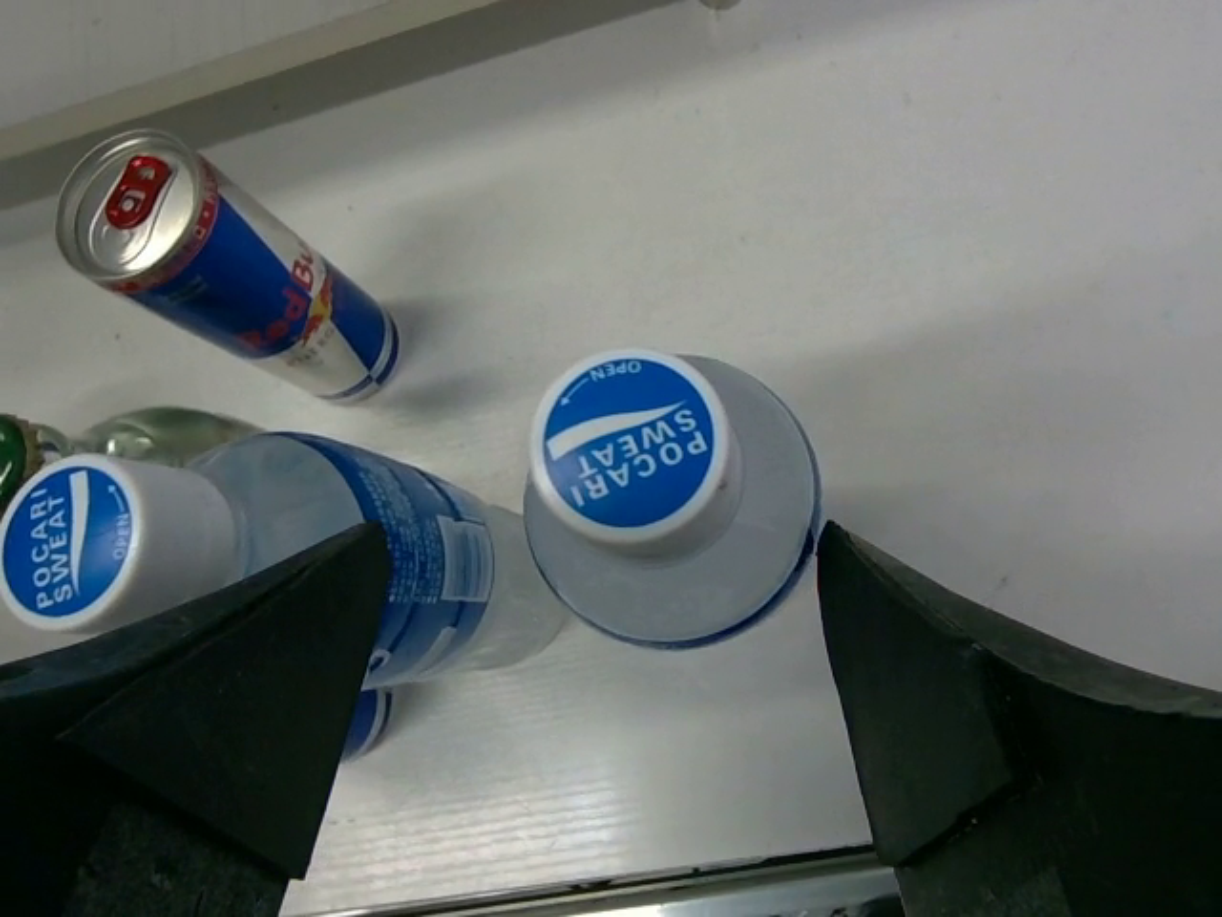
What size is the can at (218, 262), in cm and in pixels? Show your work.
Physical span ≈ 13.6 cm
Endpoints: (73, 170), (390, 372)
Span in pixels = √((390 − 73)² + (372 − 170)²) = 376 px
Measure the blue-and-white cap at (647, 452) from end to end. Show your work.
Physical span ≈ 2.9 cm
Endpoints: (531, 452), (737, 452)
Span in pixels = 737 − 531 = 206 px
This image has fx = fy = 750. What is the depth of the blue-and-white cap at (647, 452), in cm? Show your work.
Distance from the camera = focal length × physical span ÷ span in pixels = 750 × 2.9 ÷ 206 = 10.6 cm
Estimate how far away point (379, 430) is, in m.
0.344
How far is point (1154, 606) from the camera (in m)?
0.270
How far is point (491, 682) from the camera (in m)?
0.309
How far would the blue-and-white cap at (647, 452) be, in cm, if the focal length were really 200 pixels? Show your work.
Distance from the camera = focal length × physical span ÷ span in pixels = 200 × 2.9 ÷ 206 = 2.8 cm
